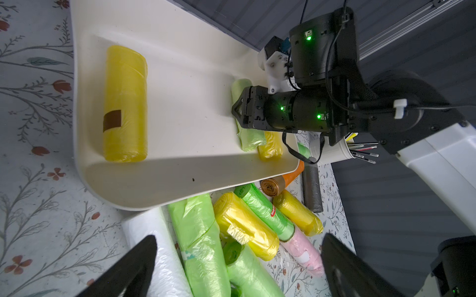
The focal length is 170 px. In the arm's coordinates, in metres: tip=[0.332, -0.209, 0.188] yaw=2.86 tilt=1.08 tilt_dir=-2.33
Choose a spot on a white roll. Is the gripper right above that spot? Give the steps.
White roll: pixel (169, 284)
Where the gripper would land: (161, 236)
Offset right in the image ≈ 0.016 m
Offset up in the image ≈ -0.042 m
Image right, in the arm's axes = (cos(yaw), sin(yaw)) = (cos(2.86), sin(2.86)) = (-0.961, 0.278)
Image up, in the arm's axes = (-sin(yaw), cos(yaw)) = (-0.278, -0.961)
Move = offset right · image right + offset up · image up = 0.016 · (-0.961, 0.278) + (-0.042) · (-0.278, -0.961) = (-0.004, 0.045) m
Goal = tip + move = (0.332, -0.209) + (-0.004, 0.045) = (0.328, -0.164) m
Distance to move = √((-0.004)² + 0.045²) = 0.045 m
Lined up (within 0.02 m)? 0.045 ≥ 0.02, so no
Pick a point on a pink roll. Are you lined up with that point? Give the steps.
Pink roll: pixel (298, 245)
Where the gripper would land: (161, 236)
Offset right in the image ≈ 0.268 m
Offset up in the image ≈ -0.021 m
Image right, in the arm's axes = (cos(yaw), sin(yaw)) = (cos(2.86), sin(2.86)) = (-0.961, 0.278)
Image up, in the arm's axes = (-sin(yaw), cos(yaw)) = (-0.278, -0.961)
Move = offset right · image right + offset up · image up = 0.268 · (-0.961, 0.278) + (-0.021) · (-0.278, -0.961) = (-0.252, 0.095) m
Goal = tip + move = (0.332, -0.209) + (-0.252, 0.095) = (0.080, -0.114) m
Distance to move = √((-0.252)² + 0.095²) = 0.269 m
Lined up (within 0.02 m)? 0.269 ≥ 0.02, so no
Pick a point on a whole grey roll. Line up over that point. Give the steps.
Whole grey roll: pixel (311, 189)
Where the gripper would land: (161, 236)
Offset right in the image ≈ 0.388 m
Offset up in the image ≈ 0.102 m
Image right, in the arm's axes = (cos(yaw), sin(yaw)) = (cos(2.86), sin(2.86)) = (-0.961, 0.278)
Image up, in the arm's axes = (-sin(yaw), cos(yaw)) = (-0.278, -0.961)
Move = offset right · image right + offset up · image up = 0.388 · (-0.961, 0.278) + 0.102 · (-0.278, -0.961) = (-0.401, 0.010) m
Goal = tip + move = (0.332, -0.209) + (-0.401, 0.010) = (-0.069, -0.199) m
Distance to move = √((-0.401)² + 0.010²) = 0.401 m
Lined up to begin with (within 0.02 m)? 0.401 ≥ 0.02, so no
